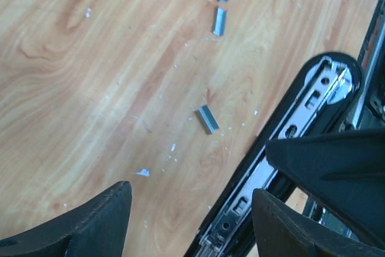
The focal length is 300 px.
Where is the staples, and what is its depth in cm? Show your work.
Position in the image: (207, 118)
Edge pixels: (199, 107), (213, 131)
Size in the image = sqrt((213 - 199)^2 + (131 - 107)^2) = 28 px
Actual size: about 3.2 cm
Distance = focal length * actual size / size in the image = 300 * 3.2 / 28 = 34.3 cm
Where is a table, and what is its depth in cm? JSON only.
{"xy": [34, 83], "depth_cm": 25.2}
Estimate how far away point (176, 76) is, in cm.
32.2
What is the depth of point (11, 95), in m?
0.243
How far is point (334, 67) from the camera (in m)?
0.181
